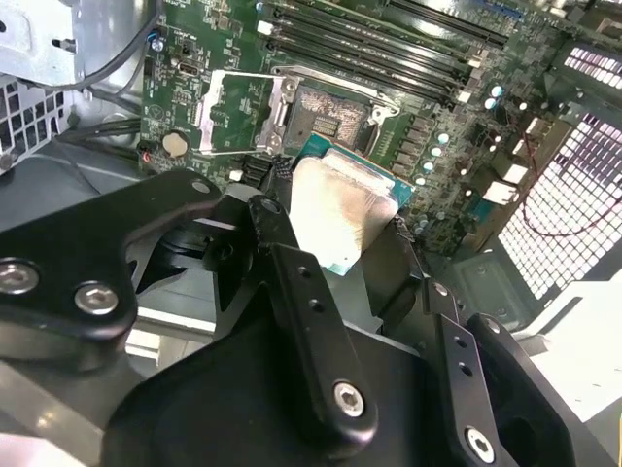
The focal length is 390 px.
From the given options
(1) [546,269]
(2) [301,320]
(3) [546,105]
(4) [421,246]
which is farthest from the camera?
(4) [421,246]

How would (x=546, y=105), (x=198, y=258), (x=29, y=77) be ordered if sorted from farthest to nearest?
(x=546, y=105) → (x=29, y=77) → (x=198, y=258)

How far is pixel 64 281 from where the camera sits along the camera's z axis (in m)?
0.060

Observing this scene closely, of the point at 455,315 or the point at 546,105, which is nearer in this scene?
the point at 455,315

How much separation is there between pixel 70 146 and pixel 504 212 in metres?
0.373

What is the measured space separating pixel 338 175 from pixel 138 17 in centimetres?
23.6

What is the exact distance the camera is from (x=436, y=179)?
334mm

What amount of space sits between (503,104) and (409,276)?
9.28 inches

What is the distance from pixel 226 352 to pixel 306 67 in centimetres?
25.6

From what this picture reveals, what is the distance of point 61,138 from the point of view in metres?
0.313

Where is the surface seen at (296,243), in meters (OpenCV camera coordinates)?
(-0.003, 0.003, 0.100)

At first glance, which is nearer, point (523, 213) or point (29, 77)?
point (29, 77)

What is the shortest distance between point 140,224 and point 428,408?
0.069 m

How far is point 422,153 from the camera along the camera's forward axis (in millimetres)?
320

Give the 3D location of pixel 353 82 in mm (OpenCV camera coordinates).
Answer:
(33, -111, 287)

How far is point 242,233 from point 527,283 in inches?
9.75

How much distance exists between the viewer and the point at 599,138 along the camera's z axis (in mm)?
247

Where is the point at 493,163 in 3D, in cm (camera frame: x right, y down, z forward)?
(15.3, -5.6, 31.8)

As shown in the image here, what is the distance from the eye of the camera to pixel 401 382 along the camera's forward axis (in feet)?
0.263

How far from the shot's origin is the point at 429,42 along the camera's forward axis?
268mm

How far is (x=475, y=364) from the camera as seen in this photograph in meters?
0.087

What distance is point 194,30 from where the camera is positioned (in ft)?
0.886
